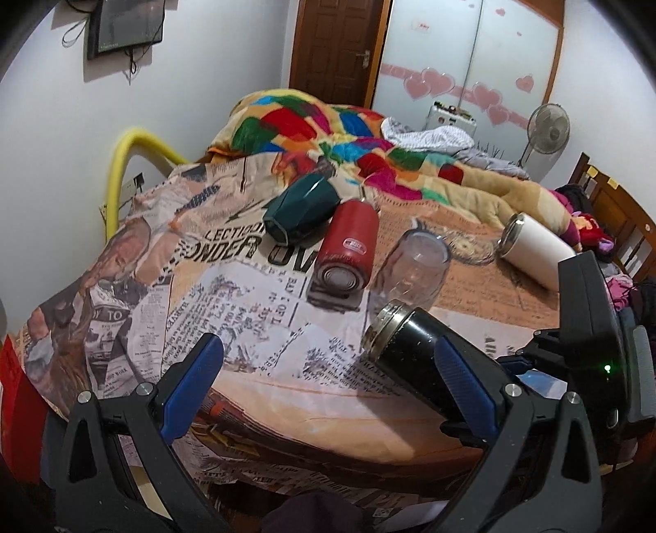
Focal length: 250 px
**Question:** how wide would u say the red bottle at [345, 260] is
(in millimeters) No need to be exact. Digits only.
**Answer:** 55

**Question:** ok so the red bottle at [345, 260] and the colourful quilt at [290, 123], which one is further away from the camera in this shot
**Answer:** colourful quilt

